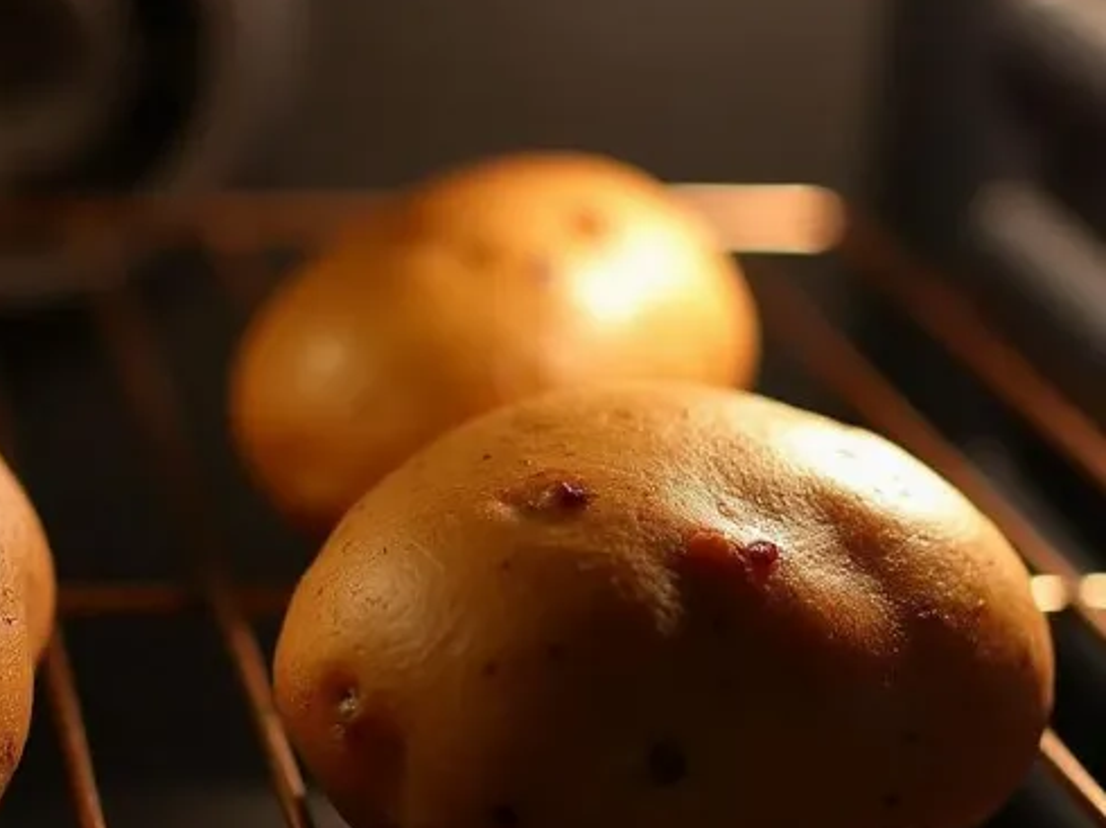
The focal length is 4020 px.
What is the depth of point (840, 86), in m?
0.769
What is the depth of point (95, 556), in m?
0.779
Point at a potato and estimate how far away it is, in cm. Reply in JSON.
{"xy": [662, 655], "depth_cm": 54.1}
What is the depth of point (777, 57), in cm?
76.5
